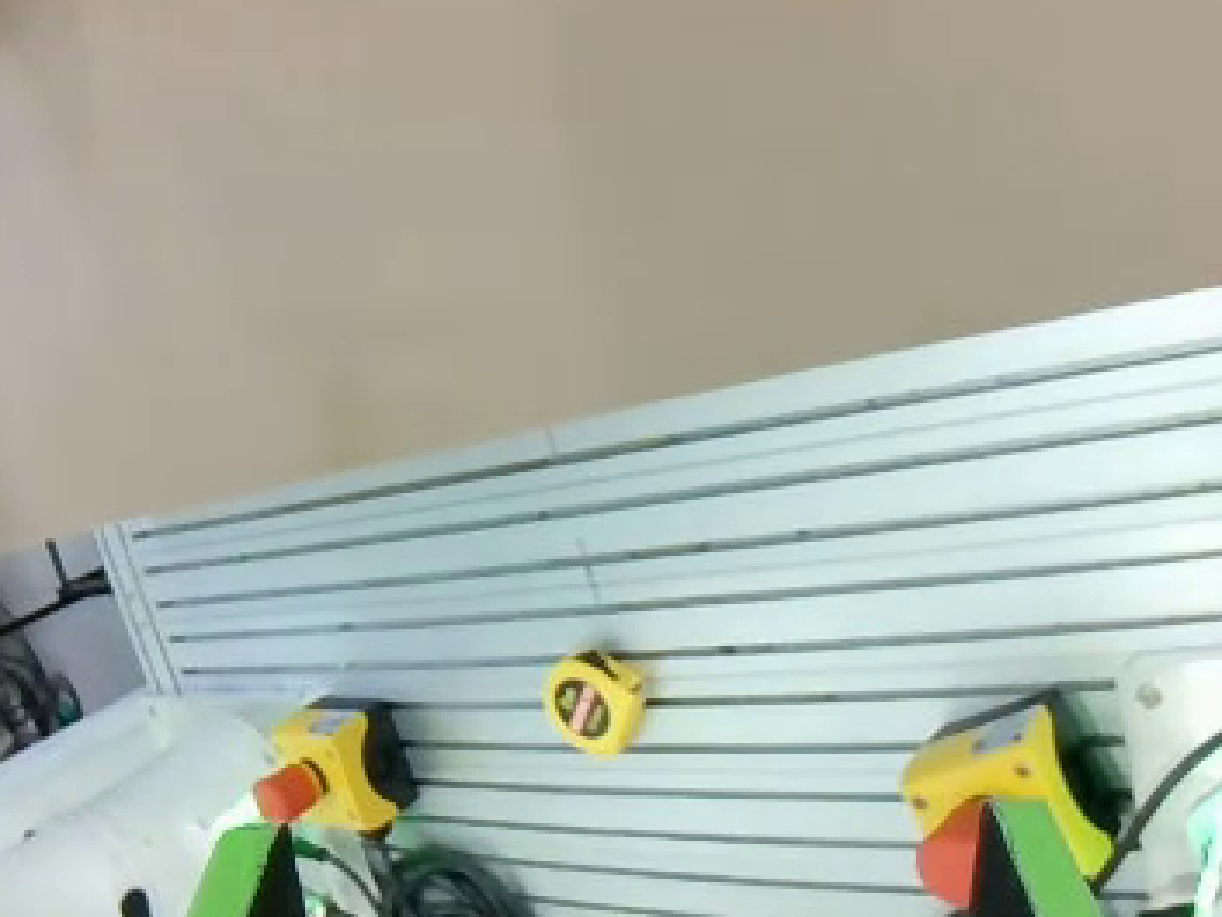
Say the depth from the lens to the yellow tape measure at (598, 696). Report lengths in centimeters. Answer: Depth: 71.8 centimeters.
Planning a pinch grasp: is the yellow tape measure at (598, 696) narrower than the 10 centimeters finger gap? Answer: yes
